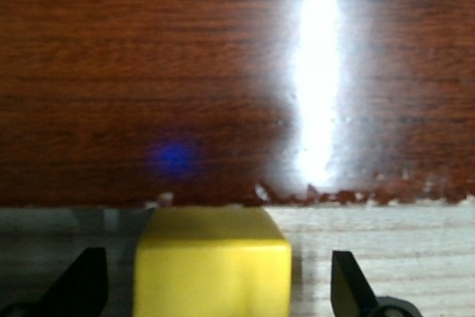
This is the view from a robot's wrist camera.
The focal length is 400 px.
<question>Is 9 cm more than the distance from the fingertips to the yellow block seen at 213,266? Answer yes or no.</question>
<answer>yes</answer>
